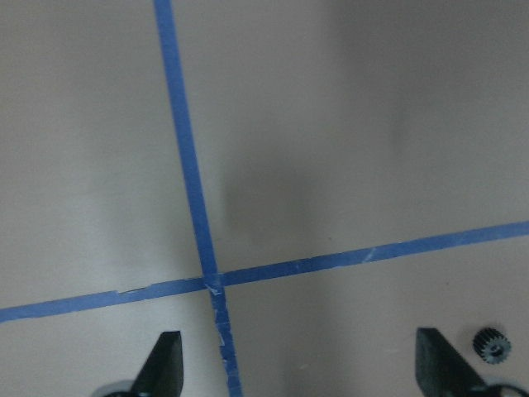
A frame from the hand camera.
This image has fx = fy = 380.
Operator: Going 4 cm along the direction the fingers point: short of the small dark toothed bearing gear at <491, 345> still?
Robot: Yes
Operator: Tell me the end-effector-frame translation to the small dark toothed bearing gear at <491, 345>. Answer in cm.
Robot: right: 14.2, then down: 5.4, then forward: 9.9
